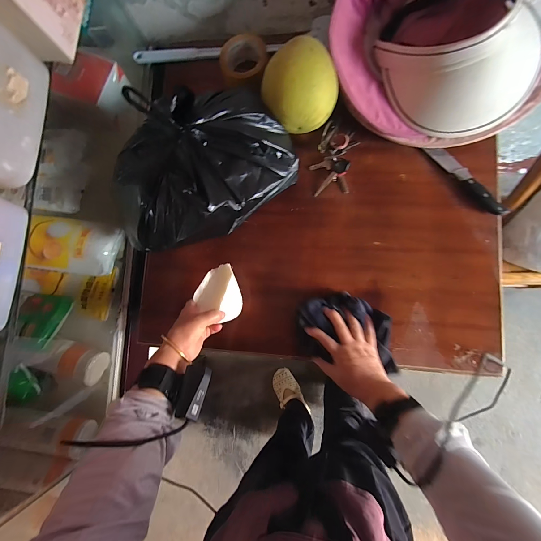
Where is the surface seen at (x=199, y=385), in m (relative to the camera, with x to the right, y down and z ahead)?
(-0.098, 0.159, 0.366)

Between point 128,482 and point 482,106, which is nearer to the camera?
point 128,482

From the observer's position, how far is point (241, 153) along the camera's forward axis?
17.75 inches

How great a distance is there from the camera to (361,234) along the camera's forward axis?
1.685 feet

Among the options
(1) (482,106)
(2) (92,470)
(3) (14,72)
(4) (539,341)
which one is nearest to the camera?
(2) (92,470)

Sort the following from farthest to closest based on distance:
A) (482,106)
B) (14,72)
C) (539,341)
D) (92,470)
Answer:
1. (539,341)
2. (482,106)
3. (14,72)
4. (92,470)

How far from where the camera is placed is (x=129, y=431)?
1.024 ft

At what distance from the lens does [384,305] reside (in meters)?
0.499

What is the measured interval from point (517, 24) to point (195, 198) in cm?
57.2

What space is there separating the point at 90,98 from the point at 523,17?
2.657 feet

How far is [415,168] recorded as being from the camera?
514 mm

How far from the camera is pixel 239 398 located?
118.1cm

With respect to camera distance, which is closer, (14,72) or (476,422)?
(14,72)

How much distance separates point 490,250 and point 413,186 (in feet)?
0.592

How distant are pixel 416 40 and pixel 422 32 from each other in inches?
0.62

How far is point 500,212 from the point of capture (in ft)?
1.551

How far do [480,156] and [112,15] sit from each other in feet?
2.754

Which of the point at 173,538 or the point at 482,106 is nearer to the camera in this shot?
the point at 482,106

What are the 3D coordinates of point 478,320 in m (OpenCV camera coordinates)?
(0.373, 0.091, 0.475)

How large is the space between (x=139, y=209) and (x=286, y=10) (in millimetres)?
564

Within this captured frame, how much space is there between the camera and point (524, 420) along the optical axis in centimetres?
100.7

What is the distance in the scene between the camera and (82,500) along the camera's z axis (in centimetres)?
26.5

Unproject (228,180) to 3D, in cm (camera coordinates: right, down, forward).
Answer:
(-6.9, -14.7, 43.4)
